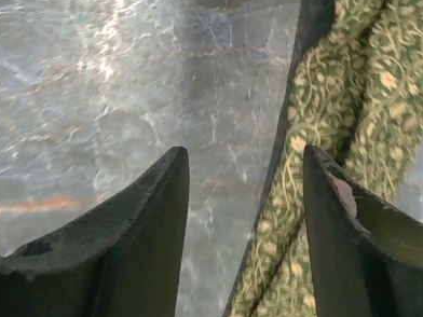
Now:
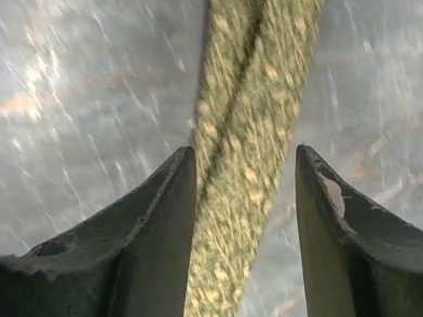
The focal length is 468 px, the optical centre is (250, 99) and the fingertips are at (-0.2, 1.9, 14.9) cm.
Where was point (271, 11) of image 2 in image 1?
[362, 146]
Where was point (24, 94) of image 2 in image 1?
[63, 192]
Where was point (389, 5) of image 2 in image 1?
out of view
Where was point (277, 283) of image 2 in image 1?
out of view
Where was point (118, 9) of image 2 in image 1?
[176, 113]
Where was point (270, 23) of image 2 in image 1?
[359, 157]
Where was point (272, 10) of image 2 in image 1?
[364, 145]
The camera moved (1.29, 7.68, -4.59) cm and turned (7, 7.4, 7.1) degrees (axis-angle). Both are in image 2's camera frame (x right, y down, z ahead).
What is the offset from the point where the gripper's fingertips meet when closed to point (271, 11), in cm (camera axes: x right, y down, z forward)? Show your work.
In image 1: (362, 146)
Lens distortion: small
Without the rotation = (362, 146) rotated by (-7, -7.4, -7.1) degrees = (310, 192)
Disparity in y = 192 - 11 = 181 px
Pixels from centre = 192 - 99 = 93 px
Depth = (focal length * move down - pixels from centre * move ahead) / disparity = (468 * 7.68 - 93 * (-4.59)) / 181 = (3594.24 - (-426.87)) / 181 = 4021.11 / 181 = 22.2 cm
Right of the camera = (x - centre x) * depth / focal length = (271 - 250) * 22.2 / 468 = 1.0 cm
Down from the camera = (y - centre y) * depth / focal length = (11 - 99) * 22.2 / 468 = -4.2 cm
From the fingertips = (right, down, depth) - fingertips = (1.0, -4.2, 22.2) - (-0.2, 1.9, 14.9) = (1.2, -6.1, 7.3) cm
Is that point where the fingertips would close? no
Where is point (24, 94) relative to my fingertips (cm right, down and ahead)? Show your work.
In image 1: (63, 192)
Lens distortion: small
Without the rotation = (63, 192) rotated by (-7, -7.4, -7.1) degrees = (-2, 290)
Disparity in y = 290 - 94 = 196 px
Pixels from centre = 290 - 99 = 191 px
Depth = (focal length * move down - pixels from centre * move ahead) / disparity = (468 * 7.68 - 191 * (-4.59)) / 196 = (3594.24 - (-876.69)) / 196 = 4470.93 / 196 = 22.8 cm
Right of the camera = (x - centre x) * depth / focal length = (24 - 250) * 22.8 / 468 = -11.0 cm
Down from the camera = (y - centre y) * depth / focal length = (94 - 99) * 22.8 / 468 = -0.2 cm
From the fingertips = (right, down, depth) - fingertips = (-11.0, -0.2, 22.8) - (-0.2, 1.9, 14.9) = (-10.8, -2.1, 7.9) cm
Is that point where the fingertips would close? no
